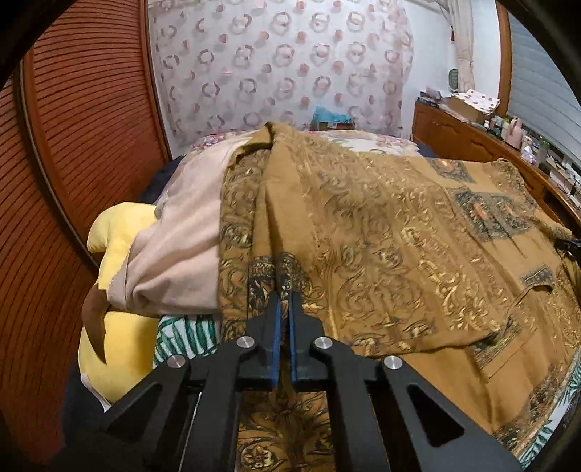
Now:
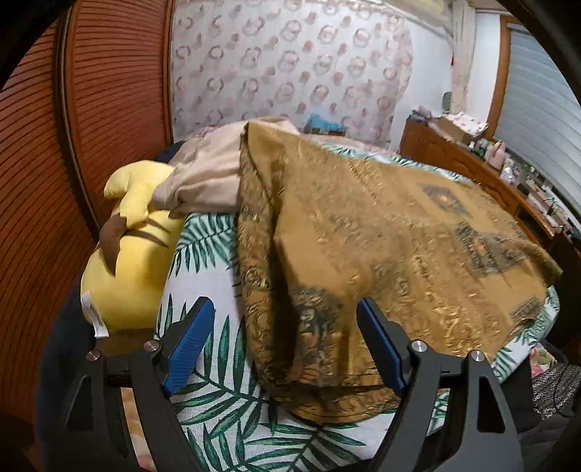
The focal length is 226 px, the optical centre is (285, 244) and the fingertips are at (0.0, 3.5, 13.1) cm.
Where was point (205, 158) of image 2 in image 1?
[171, 224]
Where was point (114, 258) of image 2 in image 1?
[101, 343]
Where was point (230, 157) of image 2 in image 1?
[205, 217]
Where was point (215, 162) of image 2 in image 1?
[183, 231]
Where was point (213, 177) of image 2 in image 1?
[181, 258]
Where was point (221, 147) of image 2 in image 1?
[195, 197]
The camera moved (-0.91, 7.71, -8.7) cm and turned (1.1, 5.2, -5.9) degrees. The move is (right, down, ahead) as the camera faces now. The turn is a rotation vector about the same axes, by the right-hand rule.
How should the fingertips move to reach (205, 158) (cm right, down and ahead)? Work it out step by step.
Same point in image 1: (171, 224)
Lens distortion: large, but it mostly cancels out here
Without the rotation = (171, 224) rotated by (-1.1, -5.2, 5.9) degrees = (147, 214)
Parallax in x = 147 - 205 = -58 px
Pixels from centre = 147 - 285 = -138 px
Depth = (focal length · move right - pixels from centre · move ahead) / parallax = (226 · (-0.91) - (-138) · (-8.7)) / (-58) = (-205.66 - 1200.6) / (-58) = -1406.26 / (-58) = 24.2 cm
Right of the camera ≈ -9.5 cm
Down from the camera ≈ -10.2 cm
Offset = (right, down, depth) - fingertips = (-9.5, -10.2, 24.2) - (0.0, 3.5, 13.1) = (-9.5, -13.7, 11.1) cm
Is that point where the fingertips would close? no
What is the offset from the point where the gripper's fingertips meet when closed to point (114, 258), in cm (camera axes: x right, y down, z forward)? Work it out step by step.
Same point in image 1: (101, 343)
Lens distortion: too large to triangulate
Estimated depth ≈ 24.2 cm
Right of the camera ≈ -23.2 cm
Down from the camera ≈ 1.9 cm
Offset = (right, down, depth) - fingertips = (-23.2, 1.9, 24.2) - (0.0, 3.5, 13.1) = (-23.2, -1.6, 11.1) cm
Is that point where the fingertips would close? no
